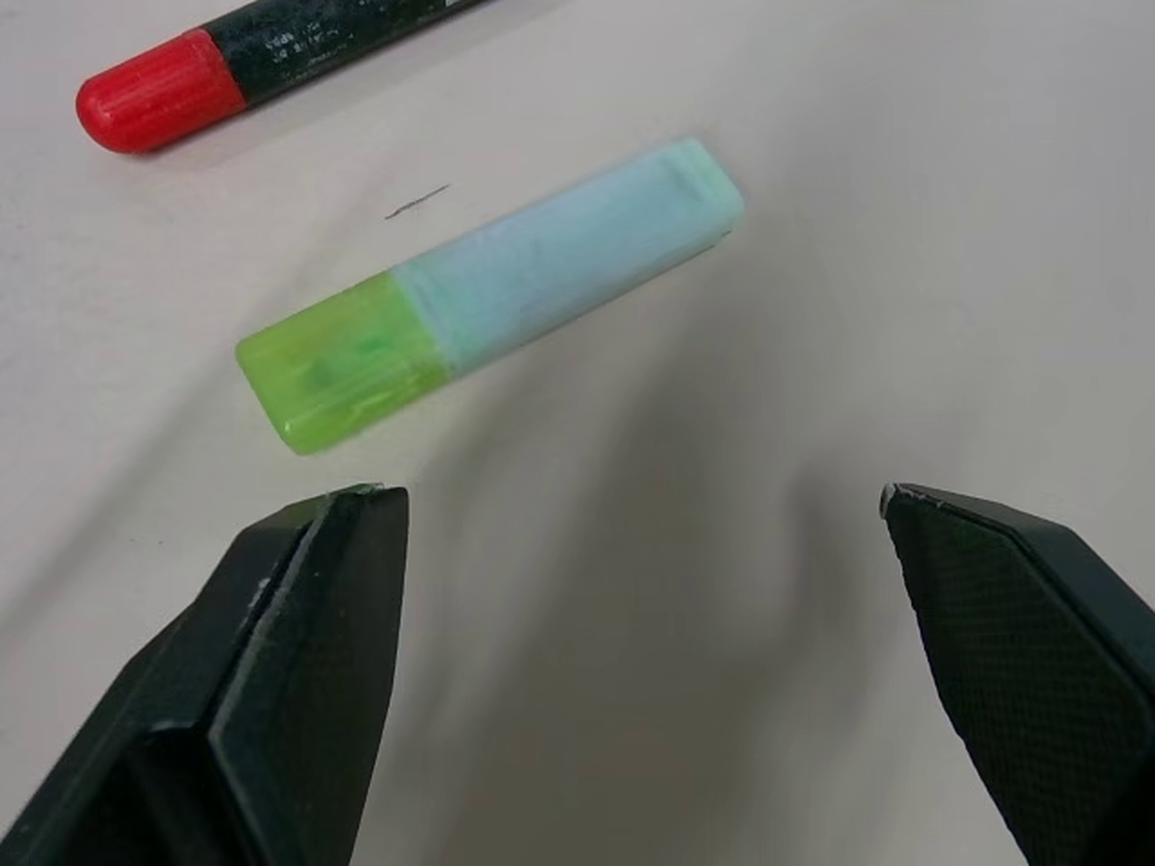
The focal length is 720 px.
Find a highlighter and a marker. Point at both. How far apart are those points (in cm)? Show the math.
Highlighter: pixel (489, 291), depth ≈ 13.5 cm
Marker: pixel (183, 82), depth ≈ 14.5 cm
Offset across the image ≈ 7.9 cm
Depth offset = 14.5 - 13.5 = 1.0 cm
Straight-line distance = √(offset across the image² + depth offset²) = √(7.9² + 1.0²) = 8.0 cm
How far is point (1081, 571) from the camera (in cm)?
6.9
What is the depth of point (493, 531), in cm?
13.3
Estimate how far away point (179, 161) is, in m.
0.153
